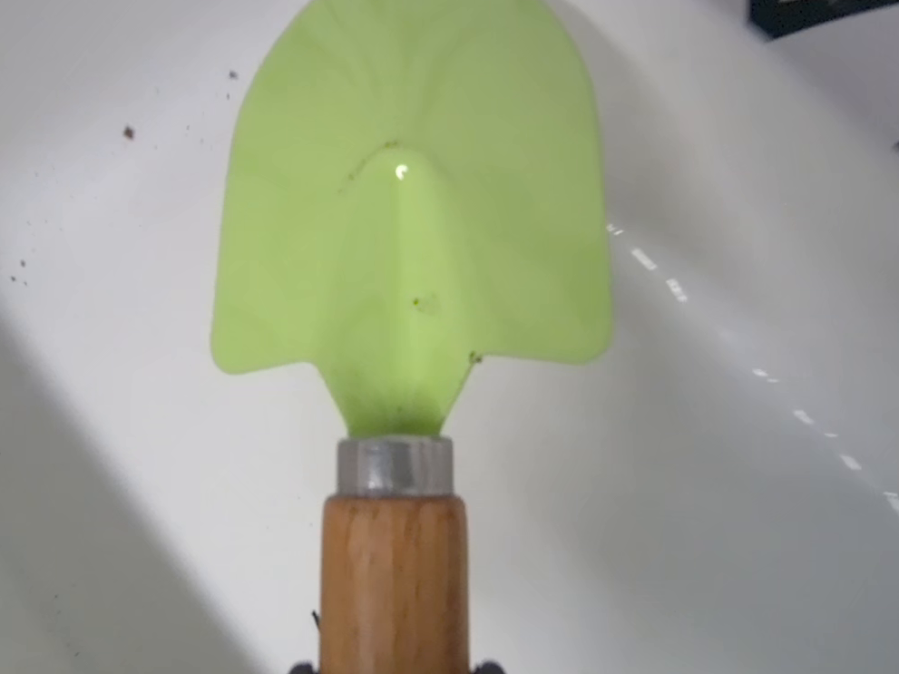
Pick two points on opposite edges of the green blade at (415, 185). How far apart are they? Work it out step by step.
True size ≈ 7.5 cm
Edges: (226, 192), (601, 180)
Size in pixels = √((601 − 226)² + (192 − 180)²) = 375 px
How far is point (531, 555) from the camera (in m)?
0.174
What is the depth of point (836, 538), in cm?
17.6
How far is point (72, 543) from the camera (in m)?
0.168
